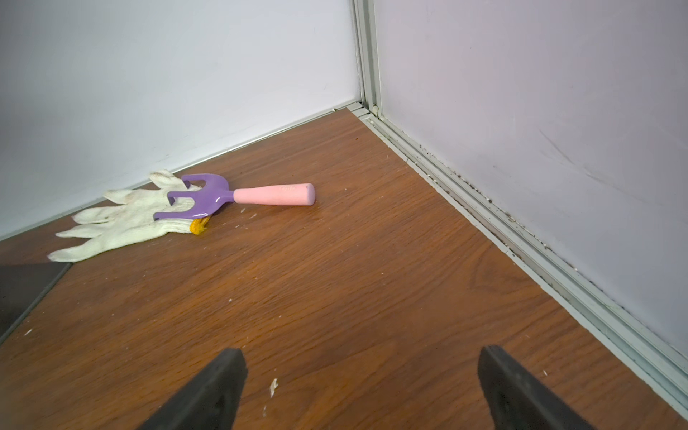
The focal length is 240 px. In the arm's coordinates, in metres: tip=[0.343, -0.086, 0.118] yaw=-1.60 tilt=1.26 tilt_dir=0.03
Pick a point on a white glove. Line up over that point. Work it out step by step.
White glove: at (123, 219)
Spot straight below the gripper: (375, 409)
Gap right in the image: about -0.348 m
Gap up in the image: about 0.206 m
Image right, in the arm's axes = (cos(yaw), sin(yaw)) = (cos(-1.60), sin(-1.60)) = (-0.029, -1.000)
Image up, in the arm's axes = (-sin(yaw), cos(yaw)) = (1.000, -0.029)
Move = gap right * image right + gap up * image up = -0.348 * (-0.029, -1.000) + 0.206 * (1.000, -0.029) = (0.216, 0.342) m
New position = tip + move = (0.343, -0.086) + (0.216, 0.342) = (0.559, 0.256) m
Length of the move = sqrt(0.216^2 + 0.342^2) = 0.404 m
Lined up already (within 0.02 m)? 0.404 >= 0.02, so no
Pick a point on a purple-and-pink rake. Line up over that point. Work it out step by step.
Purple-and-pink rake: at (238, 195)
Spot straight below the gripper: (375, 409)
Gap right in the image: about -0.171 m
Gap up in the image: about 0.220 m
Image right, in the arm's axes = (cos(yaw), sin(yaw)) = (cos(-1.60), sin(-1.60)) = (-0.029, -1.000)
Image up, in the arm's axes = (-sin(yaw), cos(yaw)) = (1.000, -0.029)
Move = gap right * image right + gap up * image up = -0.171 * (-0.029, -1.000) + 0.220 * (1.000, -0.029) = (0.225, 0.165) m
New position = tip + move = (0.343, -0.086) + (0.225, 0.165) = (0.568, 0.079) m
Length of the move = sqrt(0.225^2 + 0.165^2) = 0.279 m
Lined up already (within 0.02 m)? 0.279 >= 0.02, so no
